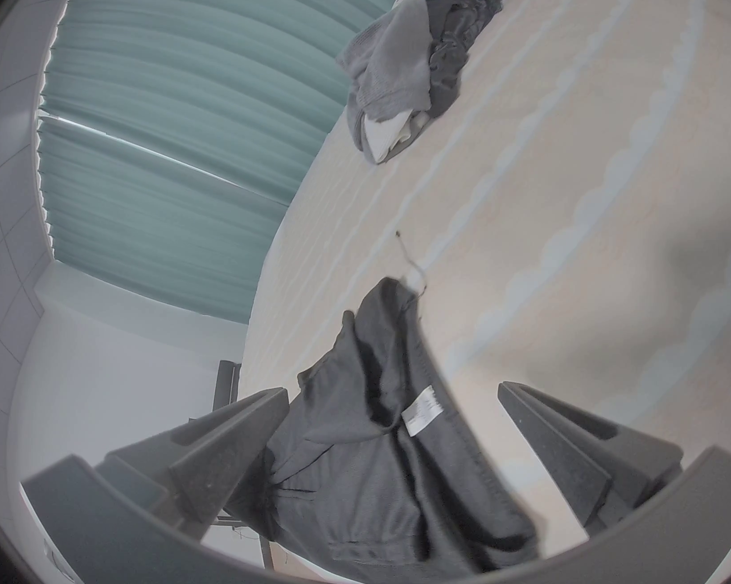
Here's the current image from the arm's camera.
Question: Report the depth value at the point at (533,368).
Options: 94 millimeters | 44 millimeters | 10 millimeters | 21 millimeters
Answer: 94 millimeters

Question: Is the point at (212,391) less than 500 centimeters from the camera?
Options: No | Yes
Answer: Yes

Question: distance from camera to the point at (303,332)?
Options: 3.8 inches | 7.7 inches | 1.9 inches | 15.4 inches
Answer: 15.4 inches

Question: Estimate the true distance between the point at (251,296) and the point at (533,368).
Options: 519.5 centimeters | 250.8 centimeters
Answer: 250.8 centimeters

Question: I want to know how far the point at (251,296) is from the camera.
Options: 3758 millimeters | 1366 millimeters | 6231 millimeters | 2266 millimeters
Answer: 2266 millimeters

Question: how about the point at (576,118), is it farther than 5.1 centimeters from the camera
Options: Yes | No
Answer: Yes

